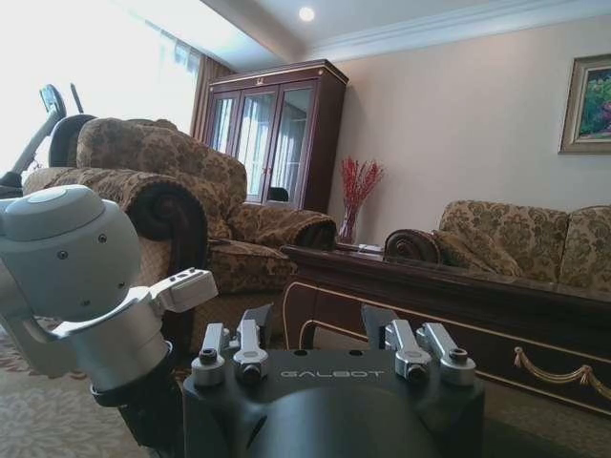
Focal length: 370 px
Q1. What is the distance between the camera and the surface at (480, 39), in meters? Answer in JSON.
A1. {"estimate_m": 2.89}

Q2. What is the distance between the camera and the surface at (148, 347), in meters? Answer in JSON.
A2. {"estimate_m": 0.29}

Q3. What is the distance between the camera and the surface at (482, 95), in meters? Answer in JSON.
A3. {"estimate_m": 2.84}

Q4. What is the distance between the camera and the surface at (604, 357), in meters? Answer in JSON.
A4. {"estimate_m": 0.67}

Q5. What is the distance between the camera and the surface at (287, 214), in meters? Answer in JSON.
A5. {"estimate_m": 2.01}

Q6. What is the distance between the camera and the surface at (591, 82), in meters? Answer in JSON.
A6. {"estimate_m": 2.44}

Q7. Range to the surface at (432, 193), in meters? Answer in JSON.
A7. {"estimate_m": 3.00}

